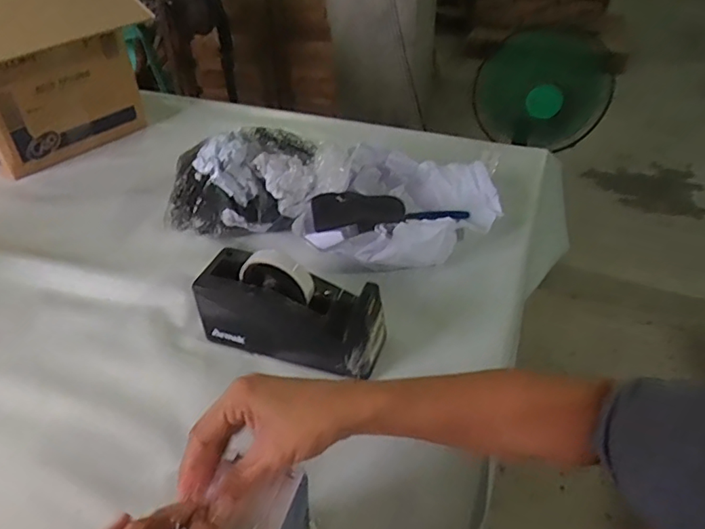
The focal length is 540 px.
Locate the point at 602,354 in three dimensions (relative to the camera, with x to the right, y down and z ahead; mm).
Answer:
(721, 259, 1546)

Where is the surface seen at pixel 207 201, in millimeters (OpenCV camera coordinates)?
(-197, -86, 729)

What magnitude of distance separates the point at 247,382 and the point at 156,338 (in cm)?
32.4

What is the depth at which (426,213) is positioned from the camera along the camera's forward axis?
82.1cm

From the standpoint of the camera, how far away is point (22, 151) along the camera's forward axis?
89.7cm

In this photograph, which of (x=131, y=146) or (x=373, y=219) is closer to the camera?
(x=373, y=219)

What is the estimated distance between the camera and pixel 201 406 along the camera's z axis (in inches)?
22.19

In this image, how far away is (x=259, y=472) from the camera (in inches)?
13.40

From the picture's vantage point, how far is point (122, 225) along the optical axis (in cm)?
79.7

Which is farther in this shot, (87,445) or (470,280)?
(470,280)

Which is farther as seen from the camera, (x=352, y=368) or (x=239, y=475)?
(x=352, y=368)

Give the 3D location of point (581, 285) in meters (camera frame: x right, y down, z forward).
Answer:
(0.781, 0.070, 1.823)

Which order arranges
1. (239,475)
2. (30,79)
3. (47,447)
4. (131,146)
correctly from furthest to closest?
(131,146), (30,79), (47,447), (239,475)

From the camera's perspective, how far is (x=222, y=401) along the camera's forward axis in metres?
0.355

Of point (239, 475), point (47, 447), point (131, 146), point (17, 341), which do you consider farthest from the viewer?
point (131, 146)

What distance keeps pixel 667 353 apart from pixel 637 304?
0.216m

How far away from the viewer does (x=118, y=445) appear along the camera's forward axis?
53.3 centimetres

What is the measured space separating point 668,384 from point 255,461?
0.276 meters

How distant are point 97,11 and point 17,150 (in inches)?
10.32

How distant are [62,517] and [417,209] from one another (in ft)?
1.932

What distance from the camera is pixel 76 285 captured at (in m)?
0.708

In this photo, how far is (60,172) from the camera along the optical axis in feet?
3.083

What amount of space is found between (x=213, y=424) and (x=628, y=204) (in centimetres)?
221.0
